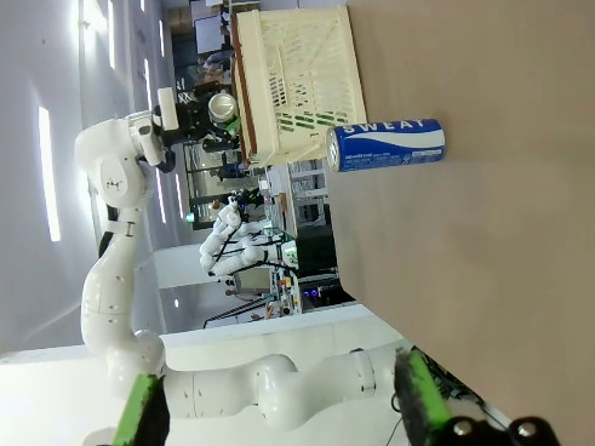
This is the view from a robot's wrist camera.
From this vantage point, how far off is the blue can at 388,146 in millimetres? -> 468 mm.
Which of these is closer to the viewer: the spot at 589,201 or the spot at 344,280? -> The spot at 589,201.
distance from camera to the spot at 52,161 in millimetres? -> 3071 mm.
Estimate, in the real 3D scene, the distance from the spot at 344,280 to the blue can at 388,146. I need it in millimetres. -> 665 mm.
